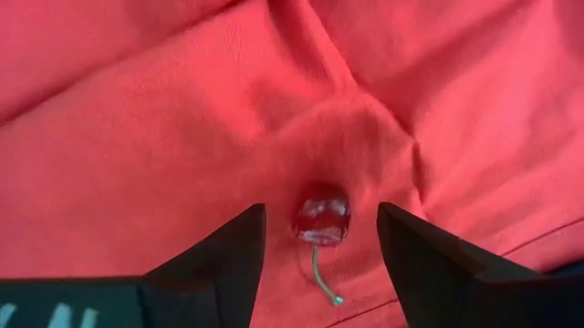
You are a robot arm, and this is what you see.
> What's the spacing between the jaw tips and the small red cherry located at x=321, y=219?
about 8 millimetres
